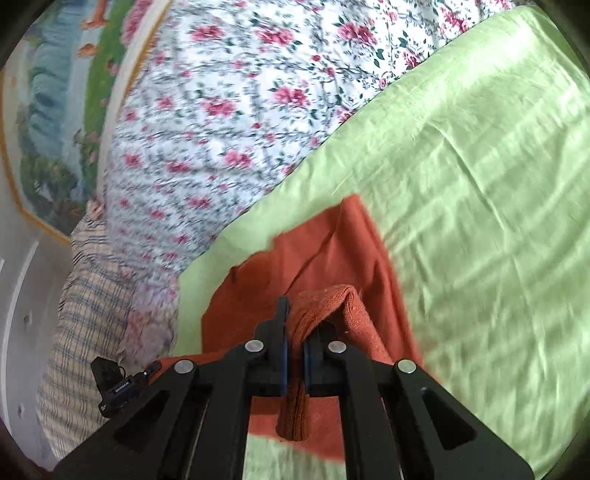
please estimate depth for the flowered bedcover at pixel 228,121
A rough figure will do. Reply in plain English. I'd say 31 centimeters.
Tell me if the spot at pixel 343,372 is nearer to the camera than 9.2 centimeters. Return a boolean. true
Need depth of the spot at pixel 397,105 from the camera. A rough figure will do. Reply in plain English. It's roughly 23 centimeters from the lens.
Distance from camera: which is greater, the spot at pixel 426,109 or the spot at pixel 234,398? Reply in plain English. I think the spot at pixel 426,109.
Using depth, how far is the flowered bedcover at pixel 228,121 from the spot at pixel 426,109? A rough figure will do. Reply in plain English. About 29 centimeters.
Which object lies further away from the lens, the spot at pixel 257,141 or the spot at pixel 318,319? Reply in plain English. The spot at pixel 257,141 is more distant.
Please report the distance between the lens and the spot at pixel 218,237. A rough figure will do. Reply in plain English. Somewhere near 51 centimeters.
